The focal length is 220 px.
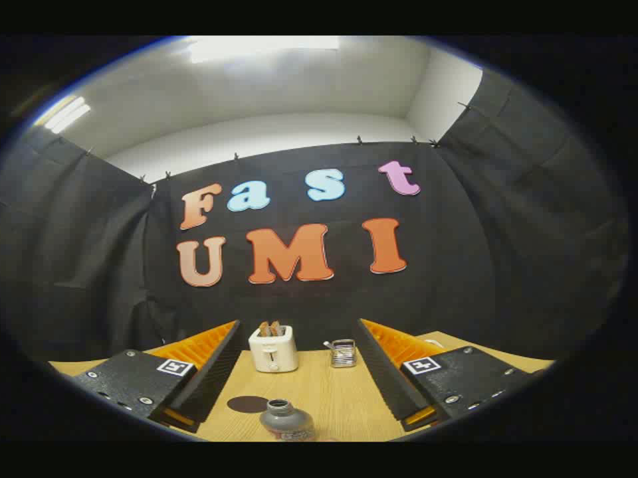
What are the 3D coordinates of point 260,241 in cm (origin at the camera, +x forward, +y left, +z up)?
(89.8, 24.8, -1.4)

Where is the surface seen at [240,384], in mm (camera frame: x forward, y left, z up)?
(449, 208, -469)

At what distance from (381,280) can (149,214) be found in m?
1.217

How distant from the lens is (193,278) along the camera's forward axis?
2.842 ft

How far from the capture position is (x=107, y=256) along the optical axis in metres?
0.624

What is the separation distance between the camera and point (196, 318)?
32.30 inches

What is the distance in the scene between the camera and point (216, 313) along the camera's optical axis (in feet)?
2.715

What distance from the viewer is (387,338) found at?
0.368 ft

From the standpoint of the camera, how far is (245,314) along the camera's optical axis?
2.712ft

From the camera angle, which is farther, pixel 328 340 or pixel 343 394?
pixel 328 340

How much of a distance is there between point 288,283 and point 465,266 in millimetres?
829

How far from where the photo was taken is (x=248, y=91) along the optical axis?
1407 millimetres

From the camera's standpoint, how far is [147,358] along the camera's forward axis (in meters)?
0.059

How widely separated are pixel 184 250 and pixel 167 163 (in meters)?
1.107

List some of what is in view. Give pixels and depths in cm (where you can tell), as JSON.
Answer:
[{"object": "coaster", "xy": [247, 403], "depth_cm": 34.3}, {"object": "table", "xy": [341, 398], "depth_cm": 37.2}, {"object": "black cloth wall", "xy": [494, 265]}, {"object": "bright light strip", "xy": [261, 48]}, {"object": "bottle", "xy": [288, 419]}, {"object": "pale toaster", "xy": [273, 350], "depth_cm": 51.8}]

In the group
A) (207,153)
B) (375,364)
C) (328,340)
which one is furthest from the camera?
(207,153)

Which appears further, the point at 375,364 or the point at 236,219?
the point at 236,219

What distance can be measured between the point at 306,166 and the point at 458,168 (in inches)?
33.67
